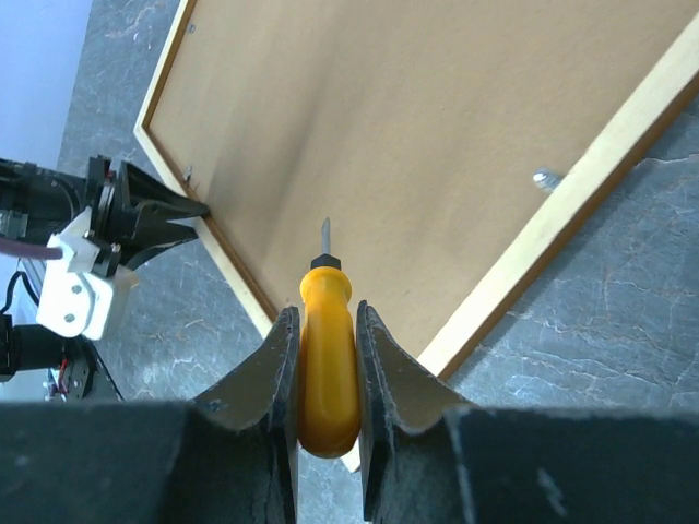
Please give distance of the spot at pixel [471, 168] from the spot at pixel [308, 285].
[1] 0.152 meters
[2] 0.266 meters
1
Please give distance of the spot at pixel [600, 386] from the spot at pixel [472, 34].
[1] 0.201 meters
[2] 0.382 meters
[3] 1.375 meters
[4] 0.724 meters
1
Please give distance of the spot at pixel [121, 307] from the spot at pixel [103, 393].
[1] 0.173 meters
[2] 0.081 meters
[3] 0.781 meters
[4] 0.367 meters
4
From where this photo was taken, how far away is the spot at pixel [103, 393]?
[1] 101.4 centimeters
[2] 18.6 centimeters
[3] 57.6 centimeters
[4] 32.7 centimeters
3
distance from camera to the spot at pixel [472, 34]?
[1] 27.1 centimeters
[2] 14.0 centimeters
1
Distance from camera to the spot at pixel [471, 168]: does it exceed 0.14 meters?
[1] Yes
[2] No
1
